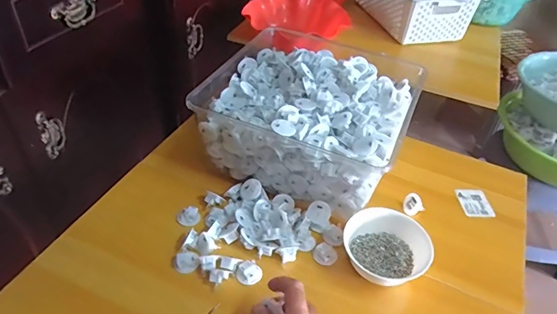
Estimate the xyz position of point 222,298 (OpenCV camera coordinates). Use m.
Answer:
(-0.071, 0.179, 0.547)

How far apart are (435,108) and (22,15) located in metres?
1.535

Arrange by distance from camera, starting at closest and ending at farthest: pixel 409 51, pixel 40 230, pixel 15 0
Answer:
pixel 15 0 → pixel 40 230 → pixel 409 51

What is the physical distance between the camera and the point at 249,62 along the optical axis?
0.712 metres

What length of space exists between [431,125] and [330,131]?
124.1 centimetres

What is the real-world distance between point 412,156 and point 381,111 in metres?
0.163

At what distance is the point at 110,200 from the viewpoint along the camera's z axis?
0.655 m

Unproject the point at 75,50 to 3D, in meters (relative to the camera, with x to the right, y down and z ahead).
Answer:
(-0.325, -0.170, 0.690)

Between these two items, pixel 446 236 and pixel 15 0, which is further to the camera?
pixel 446 236

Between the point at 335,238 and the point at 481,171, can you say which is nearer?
the point at 335,238

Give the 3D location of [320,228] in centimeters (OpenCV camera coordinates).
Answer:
(6.1, 10.4, 62.3)

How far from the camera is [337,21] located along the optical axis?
0.943m

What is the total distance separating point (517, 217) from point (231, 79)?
49.8cm

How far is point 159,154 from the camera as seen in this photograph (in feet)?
2.379

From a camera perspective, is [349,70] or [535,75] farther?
[535,75]

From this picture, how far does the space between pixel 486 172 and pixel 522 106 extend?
40.5 cm

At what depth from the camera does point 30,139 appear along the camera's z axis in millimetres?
687

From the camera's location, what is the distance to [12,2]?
562mm

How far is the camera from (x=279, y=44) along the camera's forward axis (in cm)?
84.8

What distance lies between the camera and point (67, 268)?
1.841 feet

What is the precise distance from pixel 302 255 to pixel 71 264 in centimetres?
30.6

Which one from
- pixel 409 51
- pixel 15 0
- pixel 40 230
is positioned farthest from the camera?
pixel 409 51

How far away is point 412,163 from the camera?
0.749 metres
